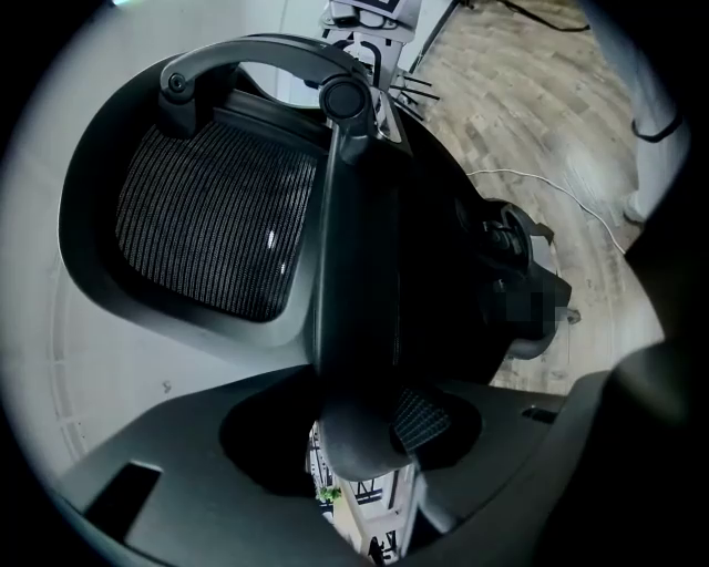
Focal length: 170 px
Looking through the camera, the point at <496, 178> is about 77cm away.
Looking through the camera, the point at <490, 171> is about 81cm away.
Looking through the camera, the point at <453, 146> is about 108cm away.
